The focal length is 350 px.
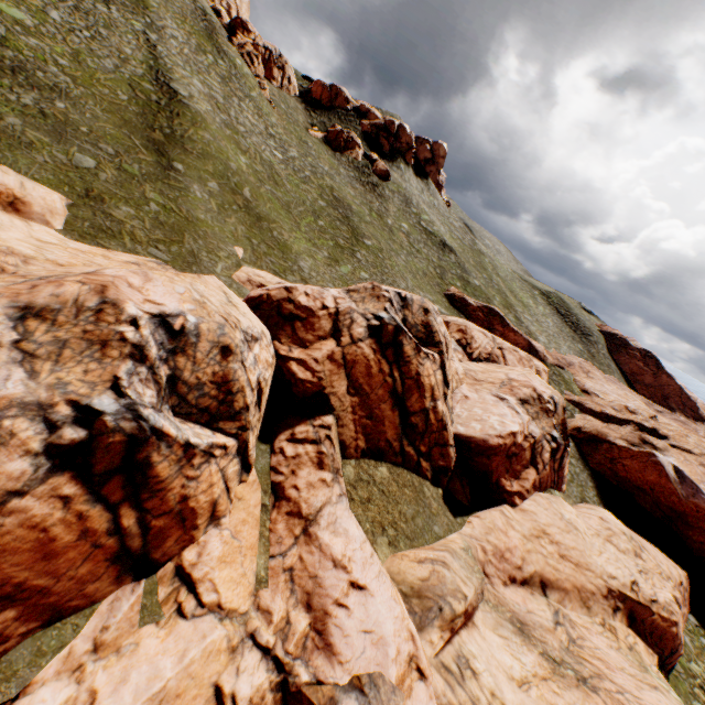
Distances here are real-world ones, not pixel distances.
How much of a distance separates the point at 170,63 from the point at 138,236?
2521 cm

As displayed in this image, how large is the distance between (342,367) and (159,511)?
37.1ft

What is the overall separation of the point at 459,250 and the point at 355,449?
51.1m

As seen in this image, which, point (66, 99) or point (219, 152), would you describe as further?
point (219, 152)

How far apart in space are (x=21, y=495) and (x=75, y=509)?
4.57 ft

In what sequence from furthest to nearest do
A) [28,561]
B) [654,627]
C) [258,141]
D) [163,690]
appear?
[258,141] → [654,627] → [163,690] → [28,561]

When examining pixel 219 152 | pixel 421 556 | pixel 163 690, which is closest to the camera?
pixel 163 690

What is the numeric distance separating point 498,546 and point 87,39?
4913cm

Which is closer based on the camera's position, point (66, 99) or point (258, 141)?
point (66, 99)

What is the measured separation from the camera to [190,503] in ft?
41.4

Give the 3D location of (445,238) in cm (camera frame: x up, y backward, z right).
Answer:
(1905, -5891, 1555)

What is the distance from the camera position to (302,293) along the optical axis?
21078 mm

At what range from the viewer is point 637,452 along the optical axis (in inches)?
1416

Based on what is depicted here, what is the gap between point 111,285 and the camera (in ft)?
38.4

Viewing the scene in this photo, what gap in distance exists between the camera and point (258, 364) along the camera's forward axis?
52.8 ft

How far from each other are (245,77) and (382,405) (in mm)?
48440

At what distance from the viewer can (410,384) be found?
2256 centimetres

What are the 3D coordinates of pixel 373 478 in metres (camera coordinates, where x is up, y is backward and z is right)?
(-7.36, -20.58, 1.25)

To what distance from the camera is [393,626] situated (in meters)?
13.8

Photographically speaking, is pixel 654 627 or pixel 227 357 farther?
pixel 654 627

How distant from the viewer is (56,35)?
26.9 metres

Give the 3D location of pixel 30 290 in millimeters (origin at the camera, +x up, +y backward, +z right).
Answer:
(1926, -10906, -9969)

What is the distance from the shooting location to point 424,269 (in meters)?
49.0
